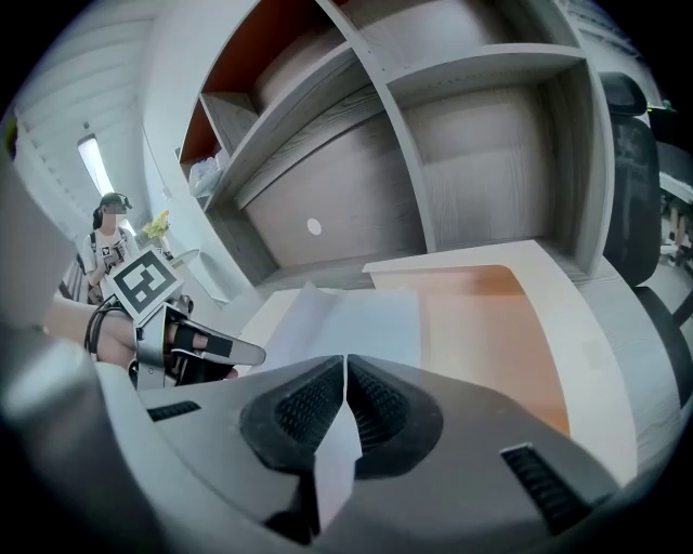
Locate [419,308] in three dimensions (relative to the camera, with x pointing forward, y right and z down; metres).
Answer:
(0.213, 0.103, 0.047)

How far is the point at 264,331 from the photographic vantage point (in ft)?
0.998

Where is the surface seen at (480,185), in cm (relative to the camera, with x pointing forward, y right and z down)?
(21.7, 23.6, -15.8)

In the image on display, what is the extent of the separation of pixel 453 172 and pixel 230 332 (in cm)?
62.0

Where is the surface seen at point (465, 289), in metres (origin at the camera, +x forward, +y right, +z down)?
(0.196, 0.165, 0.019)

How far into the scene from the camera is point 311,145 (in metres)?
0.295

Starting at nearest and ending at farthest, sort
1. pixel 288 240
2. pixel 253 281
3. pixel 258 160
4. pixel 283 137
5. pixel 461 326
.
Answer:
pixel 461 326
pixel 283 137
pixel 258 160
pixel 288 240
pixel 253 281

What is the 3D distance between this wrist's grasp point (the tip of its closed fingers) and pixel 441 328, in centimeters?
14.2

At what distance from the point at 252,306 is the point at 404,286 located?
1.420 ft

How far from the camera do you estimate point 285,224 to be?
49.9 centimetres

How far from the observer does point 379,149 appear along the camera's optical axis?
25.9 centimetres

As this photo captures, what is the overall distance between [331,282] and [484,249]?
0.298 m

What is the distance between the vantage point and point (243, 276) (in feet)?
1.928

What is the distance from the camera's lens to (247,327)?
0.344m

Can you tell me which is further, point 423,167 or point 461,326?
point 423,167

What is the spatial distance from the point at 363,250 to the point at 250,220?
46.4 cm

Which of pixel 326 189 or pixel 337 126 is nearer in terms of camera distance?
pixel 337 126

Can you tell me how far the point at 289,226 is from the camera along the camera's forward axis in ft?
1.625

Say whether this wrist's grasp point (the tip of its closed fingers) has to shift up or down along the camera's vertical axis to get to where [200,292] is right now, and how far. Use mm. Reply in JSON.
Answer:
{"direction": "down", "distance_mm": 77}

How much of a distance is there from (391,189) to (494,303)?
0.267 metres

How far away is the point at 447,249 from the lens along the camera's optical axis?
0.986 ft

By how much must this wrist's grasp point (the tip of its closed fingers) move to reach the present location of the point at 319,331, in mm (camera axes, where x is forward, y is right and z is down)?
(150, -35, 39)

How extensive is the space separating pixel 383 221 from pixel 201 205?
606 mm

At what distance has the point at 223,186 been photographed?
0.350m

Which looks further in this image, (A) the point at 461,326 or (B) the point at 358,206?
(B) the point at 358,206

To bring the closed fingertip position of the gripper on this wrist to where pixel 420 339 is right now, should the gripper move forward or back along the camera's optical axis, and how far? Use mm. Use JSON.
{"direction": "forward", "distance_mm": 70}

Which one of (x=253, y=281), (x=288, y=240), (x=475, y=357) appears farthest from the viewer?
(x=253, y=281)
